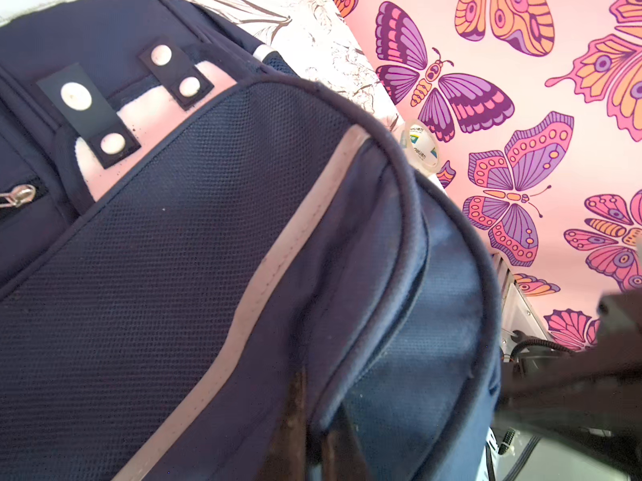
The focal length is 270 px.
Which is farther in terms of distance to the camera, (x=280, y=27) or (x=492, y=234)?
(x=492, y=234)

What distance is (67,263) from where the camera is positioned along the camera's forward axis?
126 millimetres

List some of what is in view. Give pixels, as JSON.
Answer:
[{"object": "mesh pocket", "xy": [129, 257]}]

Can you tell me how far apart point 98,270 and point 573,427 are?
0.243 meters

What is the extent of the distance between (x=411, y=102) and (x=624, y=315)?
551mm

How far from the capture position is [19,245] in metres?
0.135

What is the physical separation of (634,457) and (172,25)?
38.3cm

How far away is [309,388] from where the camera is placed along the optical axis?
0.273 feet

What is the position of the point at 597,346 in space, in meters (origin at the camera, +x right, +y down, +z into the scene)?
(0.145, 0.052, 0.148)

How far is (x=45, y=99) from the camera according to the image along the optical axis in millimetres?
156

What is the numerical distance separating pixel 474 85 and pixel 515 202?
0.234 metres

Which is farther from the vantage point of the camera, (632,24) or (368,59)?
(368,59)

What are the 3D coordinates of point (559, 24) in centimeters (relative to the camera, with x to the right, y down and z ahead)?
(36.6, -31.0, 42.0)

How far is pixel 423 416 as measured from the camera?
0.305ft

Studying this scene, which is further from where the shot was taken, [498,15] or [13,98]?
[498,15]

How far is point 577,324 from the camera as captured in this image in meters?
0.603

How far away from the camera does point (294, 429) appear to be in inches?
2.79

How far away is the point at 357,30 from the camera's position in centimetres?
59.4
